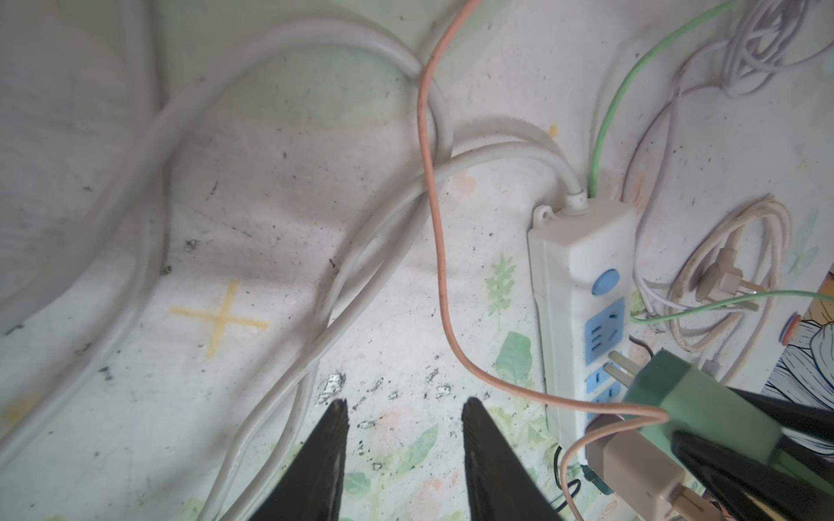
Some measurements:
Would shoving the strip seen at column 581, row 252 leftward bring it closer to the middle of the picture?
yes

To come at the strip seen at column 581, row 252 from its side facing the gripper, should you approach it from its left or right, in the camera's view?
left

If the gripper moved right, as seen from its wrist camera, would that carry it toward the beige adapter seen at column 632, row 460?
yes

